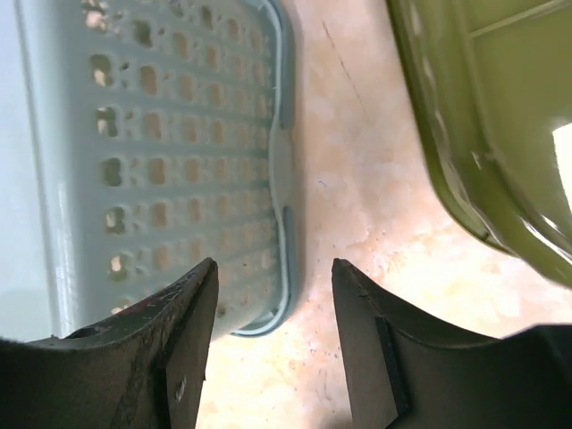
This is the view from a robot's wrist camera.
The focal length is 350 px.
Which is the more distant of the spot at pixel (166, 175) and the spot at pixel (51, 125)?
The spot at pixel (166, 175)
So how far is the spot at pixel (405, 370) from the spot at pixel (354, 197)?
8.1 in
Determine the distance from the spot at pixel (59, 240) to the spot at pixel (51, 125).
1.8 in
